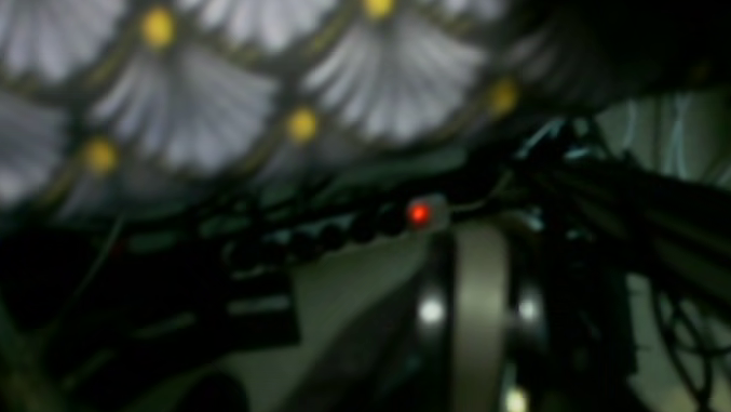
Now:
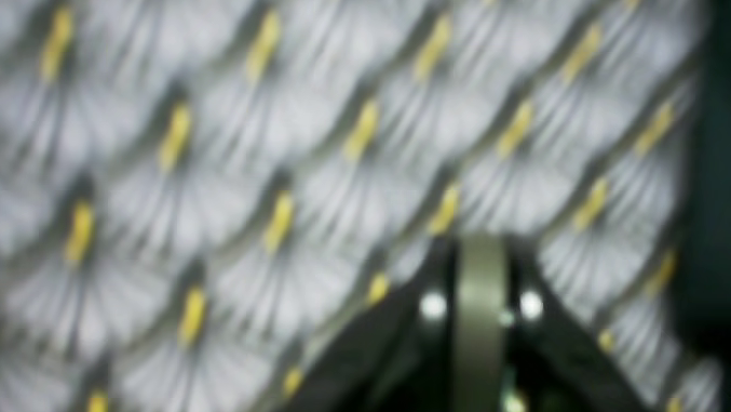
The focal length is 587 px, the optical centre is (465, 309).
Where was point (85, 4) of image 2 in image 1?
out of view
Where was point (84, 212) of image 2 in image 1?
out of view
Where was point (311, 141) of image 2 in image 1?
out of view
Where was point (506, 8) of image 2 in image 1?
out of view
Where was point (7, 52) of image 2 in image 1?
out of view
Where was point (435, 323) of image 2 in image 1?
on the gripper
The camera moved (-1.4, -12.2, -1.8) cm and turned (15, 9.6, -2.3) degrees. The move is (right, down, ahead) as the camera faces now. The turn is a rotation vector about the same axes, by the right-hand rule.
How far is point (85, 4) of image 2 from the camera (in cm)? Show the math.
Match in image 1: out of view, so can't triangulate
Estimated depth ≈ 11.3 cm
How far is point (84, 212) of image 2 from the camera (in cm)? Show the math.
Match in image 1: out of view, so can't triangulate
Estimated depth ≈ 11.5 cm
